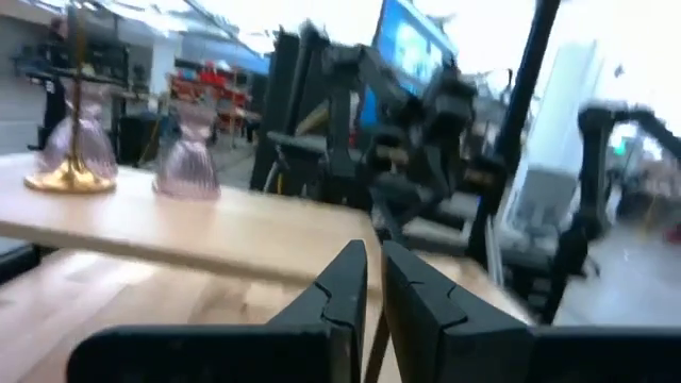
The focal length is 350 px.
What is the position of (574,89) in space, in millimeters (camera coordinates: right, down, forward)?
(1893, -864, 2803)

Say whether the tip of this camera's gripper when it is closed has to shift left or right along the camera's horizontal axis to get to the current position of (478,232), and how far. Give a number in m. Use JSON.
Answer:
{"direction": "right", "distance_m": 0.318}

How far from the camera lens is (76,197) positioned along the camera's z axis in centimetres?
31.0

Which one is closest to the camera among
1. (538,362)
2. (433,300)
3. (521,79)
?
(538,362)

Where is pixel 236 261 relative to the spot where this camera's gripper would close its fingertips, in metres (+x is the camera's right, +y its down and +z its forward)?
(-0.089, 0.030, 0.145)

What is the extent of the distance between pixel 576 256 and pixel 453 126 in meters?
0.808

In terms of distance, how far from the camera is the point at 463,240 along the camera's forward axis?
86.3cm

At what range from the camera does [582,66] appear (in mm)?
2747

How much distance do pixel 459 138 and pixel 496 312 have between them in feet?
1.288

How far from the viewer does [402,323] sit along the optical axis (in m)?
0.082

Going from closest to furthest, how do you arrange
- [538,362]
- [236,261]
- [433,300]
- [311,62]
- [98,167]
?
[538,362]
[433,300]
[236,261]
[98,167]
[311,62]

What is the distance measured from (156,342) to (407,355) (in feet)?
0.196

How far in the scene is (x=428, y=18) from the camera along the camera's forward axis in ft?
3.755

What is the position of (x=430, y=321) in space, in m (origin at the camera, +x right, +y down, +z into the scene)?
(0.016, 0.024, 0.065)

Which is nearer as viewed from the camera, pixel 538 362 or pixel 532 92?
pixel 538 362

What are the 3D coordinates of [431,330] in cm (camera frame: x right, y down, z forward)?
(1.6, 2.5, 6.4)

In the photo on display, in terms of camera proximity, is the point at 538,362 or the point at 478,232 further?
the point at 478,232

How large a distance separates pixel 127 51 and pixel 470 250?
419.6cm

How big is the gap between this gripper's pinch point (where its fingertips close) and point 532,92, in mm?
731

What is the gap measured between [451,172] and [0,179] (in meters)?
0.470

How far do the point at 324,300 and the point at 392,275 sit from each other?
0.026m

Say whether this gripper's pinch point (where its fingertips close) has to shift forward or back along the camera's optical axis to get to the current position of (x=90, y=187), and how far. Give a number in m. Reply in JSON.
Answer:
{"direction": "forward", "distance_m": 0.215}

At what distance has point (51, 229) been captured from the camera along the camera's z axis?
24.4 centimetres

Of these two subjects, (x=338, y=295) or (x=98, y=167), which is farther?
(x=98, y=167)

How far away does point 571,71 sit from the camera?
2.783m

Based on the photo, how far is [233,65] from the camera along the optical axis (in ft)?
12.704

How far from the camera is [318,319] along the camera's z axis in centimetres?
6.0
